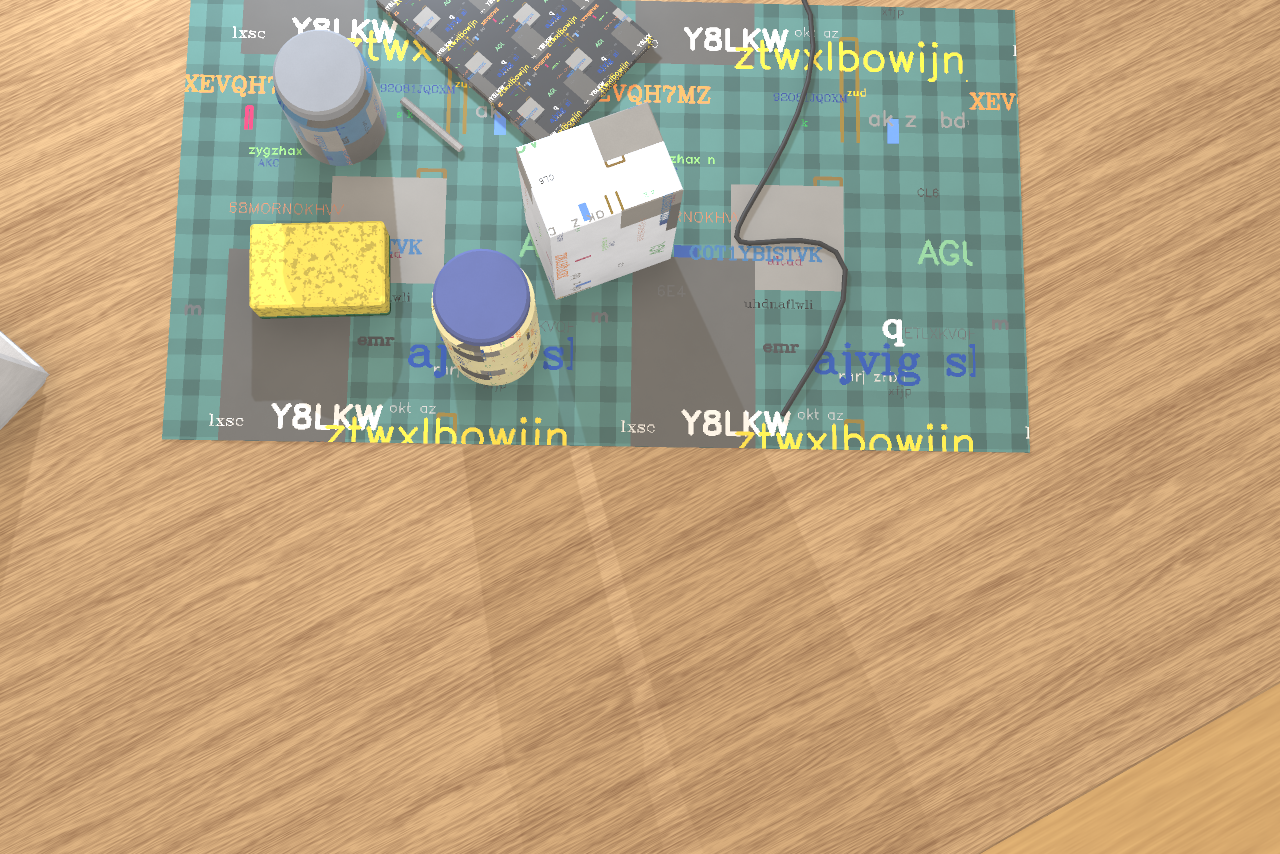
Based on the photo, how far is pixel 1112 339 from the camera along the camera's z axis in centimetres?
112.4

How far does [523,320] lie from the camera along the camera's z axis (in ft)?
3.20

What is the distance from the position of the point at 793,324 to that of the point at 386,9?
0.40m

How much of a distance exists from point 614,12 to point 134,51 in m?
0.37

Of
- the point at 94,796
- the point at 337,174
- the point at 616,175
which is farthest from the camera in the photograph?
the point at 337,174

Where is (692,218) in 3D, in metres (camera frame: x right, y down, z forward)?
(0.040, -0.160, 1.128)

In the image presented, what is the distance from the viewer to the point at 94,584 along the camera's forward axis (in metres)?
1.07

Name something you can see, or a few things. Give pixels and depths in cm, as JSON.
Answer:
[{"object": "jar", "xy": [329, 97], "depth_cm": 102.6}, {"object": "sponge", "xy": [320, 269], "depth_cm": 107.6}]

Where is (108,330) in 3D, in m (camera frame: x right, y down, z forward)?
(-0.398, -0.072, 1.100)

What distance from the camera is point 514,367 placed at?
1.05 meters

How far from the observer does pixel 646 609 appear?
1078 mm

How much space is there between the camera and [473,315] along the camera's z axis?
0.97 m

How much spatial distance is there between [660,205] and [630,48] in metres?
0.22

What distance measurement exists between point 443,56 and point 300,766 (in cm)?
54.2

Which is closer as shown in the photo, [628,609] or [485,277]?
[485,277]

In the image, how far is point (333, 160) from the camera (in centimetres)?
110.8

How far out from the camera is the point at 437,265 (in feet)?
3.66

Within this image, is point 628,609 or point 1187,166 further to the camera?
point 1187,166
